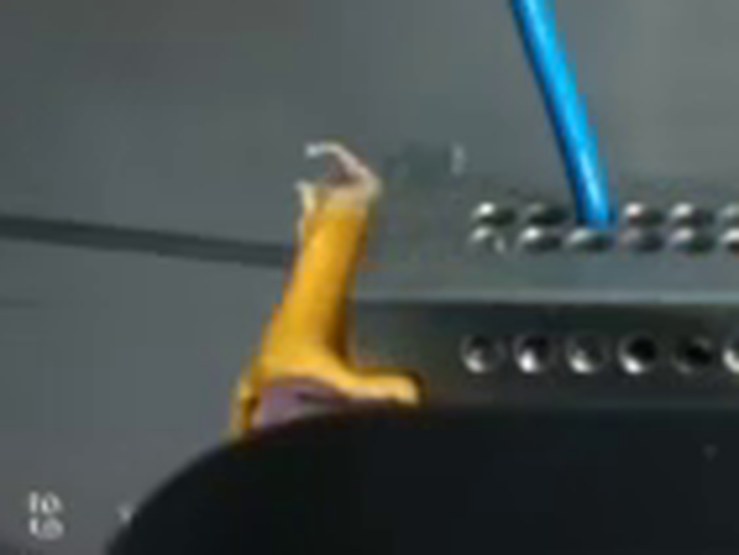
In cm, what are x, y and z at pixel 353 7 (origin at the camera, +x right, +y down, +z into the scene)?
(-0.3, -4.4, 25.9)

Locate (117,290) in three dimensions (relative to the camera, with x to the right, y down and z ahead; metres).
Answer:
(-0.044, 0.002, 0.294)

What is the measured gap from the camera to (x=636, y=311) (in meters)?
0.109

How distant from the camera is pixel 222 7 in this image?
10.63 inches

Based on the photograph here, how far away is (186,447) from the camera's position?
0.975 feet

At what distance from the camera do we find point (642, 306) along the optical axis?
10.9cm

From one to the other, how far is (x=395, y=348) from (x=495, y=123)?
0.142 meters

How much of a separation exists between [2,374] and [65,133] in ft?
0.163

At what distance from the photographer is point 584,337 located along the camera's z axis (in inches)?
4.38

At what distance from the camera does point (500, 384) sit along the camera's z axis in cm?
11.6

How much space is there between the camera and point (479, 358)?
0.378 feet

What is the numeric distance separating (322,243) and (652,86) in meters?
0.123

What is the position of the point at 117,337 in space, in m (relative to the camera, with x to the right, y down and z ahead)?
(-0.044, 0.010, 0.297)

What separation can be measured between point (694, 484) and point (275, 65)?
0.195 meters

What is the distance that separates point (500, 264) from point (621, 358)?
11 mm

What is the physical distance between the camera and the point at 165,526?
0.282 ft

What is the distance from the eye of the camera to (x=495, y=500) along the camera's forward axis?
0.271 feet

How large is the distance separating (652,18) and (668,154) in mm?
22
